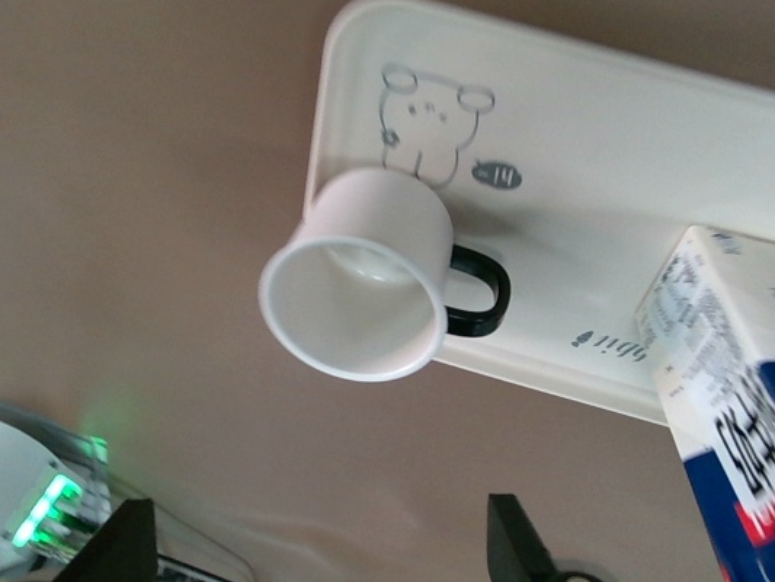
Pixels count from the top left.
Q: Could you tell me whether the white cup would fit into a gap 1.5 in wide? Yes or no?
A: no
Q: How far is the milk from where the picture was taken? (in inches) Answer in a sentence.
A: The depth is 9.0 in.
Q: Determine the distance from the tray near x=575, y=159 to the milk near x=749, y=406. (in inches) Tell me briefly.
A: Close to 5.6 in.
Q: Depth of the white cup from the viewer? (in inches) Tell me briefly.
A: 14.8 in, roughly.
